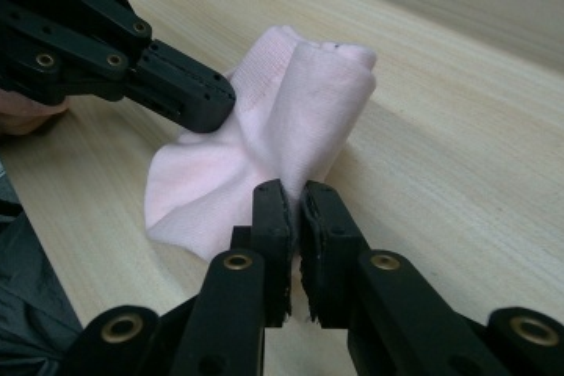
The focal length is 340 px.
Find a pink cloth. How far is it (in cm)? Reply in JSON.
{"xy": [303, 82], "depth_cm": 9.0}
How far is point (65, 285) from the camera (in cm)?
15.4
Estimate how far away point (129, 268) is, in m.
0.15
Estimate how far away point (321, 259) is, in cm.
7.2
